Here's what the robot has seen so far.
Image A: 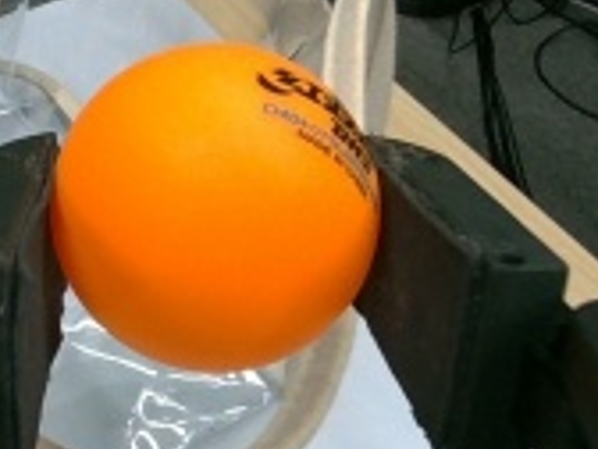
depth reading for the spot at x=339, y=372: 6.1 inches
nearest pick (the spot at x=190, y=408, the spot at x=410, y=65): The spot at x=190, y=408
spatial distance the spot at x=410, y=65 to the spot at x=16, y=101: 48.0 inches
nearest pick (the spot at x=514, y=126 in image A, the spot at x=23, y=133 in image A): The spot at x=23, y=133 in image A
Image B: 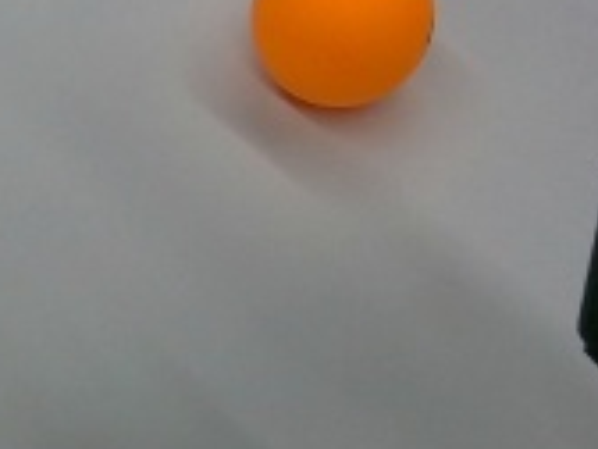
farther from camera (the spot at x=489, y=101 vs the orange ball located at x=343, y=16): The spot at x=489, y=101
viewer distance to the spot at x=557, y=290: 6.9 inches
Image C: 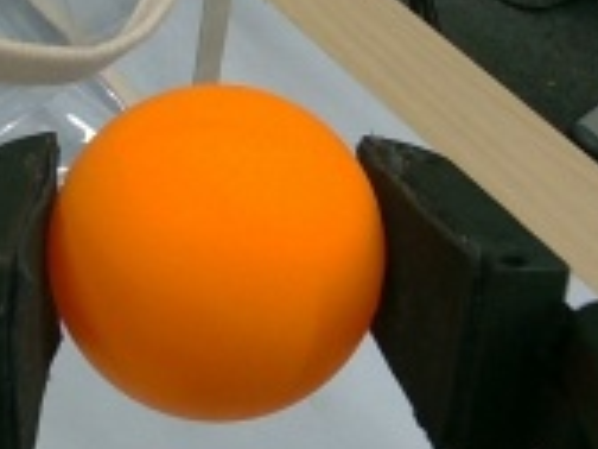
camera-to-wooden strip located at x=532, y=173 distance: 17.4 inches
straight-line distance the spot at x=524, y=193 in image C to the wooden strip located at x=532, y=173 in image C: 0.7 inches
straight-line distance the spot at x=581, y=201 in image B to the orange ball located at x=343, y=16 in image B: 2.7 inches
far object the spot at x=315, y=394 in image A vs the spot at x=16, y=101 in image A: The spot at x=16, y=101 in image A
